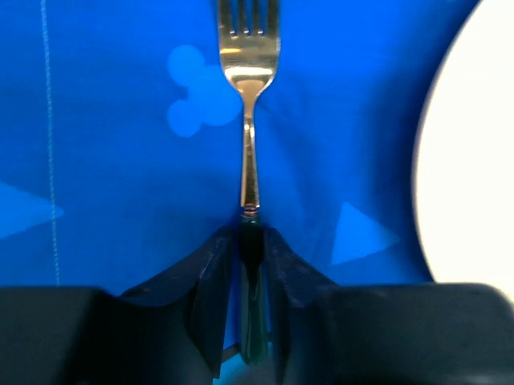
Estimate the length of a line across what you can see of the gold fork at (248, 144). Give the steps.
True size ~ 16.4 cm
Opposite edges: (248, 18), (248, 363)
Size in the image = 363 - 18 = 345 px
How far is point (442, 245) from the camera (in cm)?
14.2
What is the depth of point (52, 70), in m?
0.126
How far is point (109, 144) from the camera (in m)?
0.135
